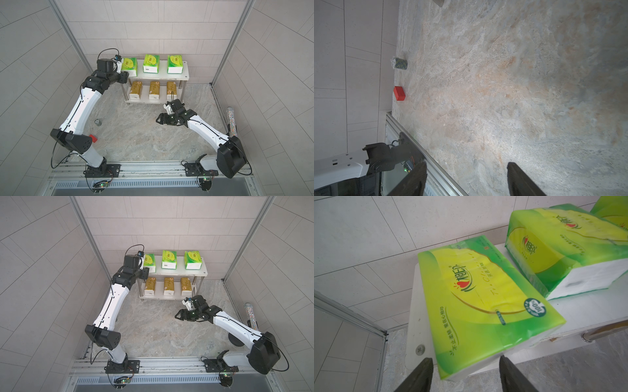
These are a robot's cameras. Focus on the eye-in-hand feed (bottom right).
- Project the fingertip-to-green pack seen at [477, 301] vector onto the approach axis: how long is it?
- 21mm
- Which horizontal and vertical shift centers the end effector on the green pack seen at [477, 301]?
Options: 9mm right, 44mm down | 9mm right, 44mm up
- 9mm right, 44mm up
